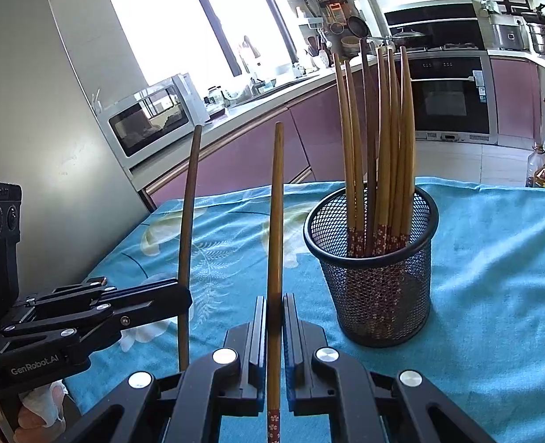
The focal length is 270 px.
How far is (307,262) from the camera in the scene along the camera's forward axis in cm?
29.8

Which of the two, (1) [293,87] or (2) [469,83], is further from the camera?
(2) [469,83]

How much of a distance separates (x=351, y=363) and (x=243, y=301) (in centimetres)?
22.3

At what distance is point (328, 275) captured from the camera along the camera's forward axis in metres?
0.176

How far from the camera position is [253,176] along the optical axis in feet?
3.415

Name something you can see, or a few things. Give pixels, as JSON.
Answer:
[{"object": "black mesh holder", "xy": [376, 285]}]

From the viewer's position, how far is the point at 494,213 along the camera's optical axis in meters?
0.231

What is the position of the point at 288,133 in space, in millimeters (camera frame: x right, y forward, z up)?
(71, 1161, 390)

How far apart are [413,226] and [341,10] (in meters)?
2.873

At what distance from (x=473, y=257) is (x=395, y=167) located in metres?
0.130

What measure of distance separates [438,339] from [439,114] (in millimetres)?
2307

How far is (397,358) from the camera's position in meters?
0.167

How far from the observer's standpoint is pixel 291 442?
142 millimetres

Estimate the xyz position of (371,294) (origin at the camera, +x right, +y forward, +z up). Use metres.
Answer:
(0.060, 0.154, -0.044)

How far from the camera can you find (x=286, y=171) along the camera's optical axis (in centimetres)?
117.6

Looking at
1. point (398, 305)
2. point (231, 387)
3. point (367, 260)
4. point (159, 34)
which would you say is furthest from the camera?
point (159, 34)

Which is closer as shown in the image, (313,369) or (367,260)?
(313,369)

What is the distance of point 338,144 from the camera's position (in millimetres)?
1462
